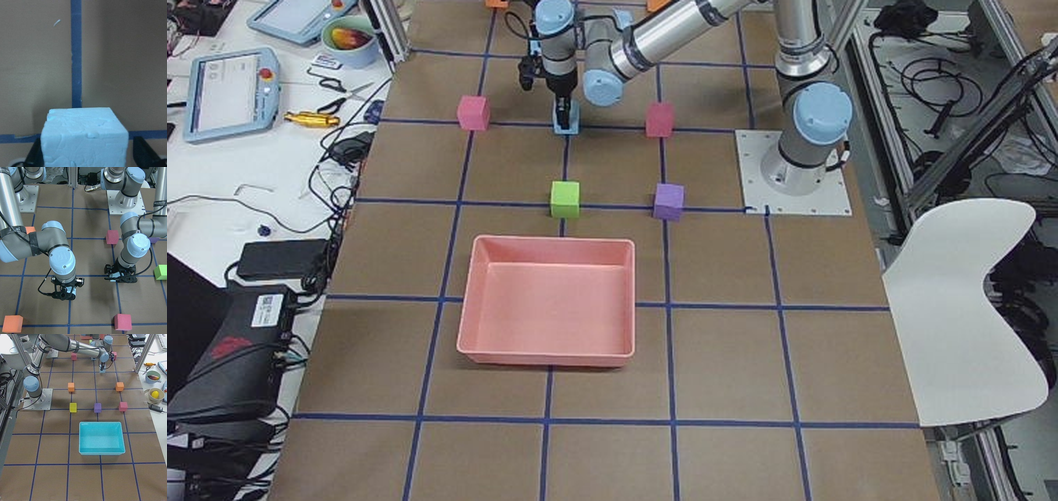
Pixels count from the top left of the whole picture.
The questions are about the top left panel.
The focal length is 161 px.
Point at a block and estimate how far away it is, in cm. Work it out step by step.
Pixel: (83, 137)
Endpoints: (40, 137), (128, 137)
Size in pixels = 128 - 40 = 88 px
Actual size ≈ 5.9 cm
Depth = focal length × actual size / size in pixels = 161 × 5.9 / 88 = 10.8 cm
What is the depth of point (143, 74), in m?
0.16
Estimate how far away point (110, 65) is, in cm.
16.0
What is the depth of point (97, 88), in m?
0.16
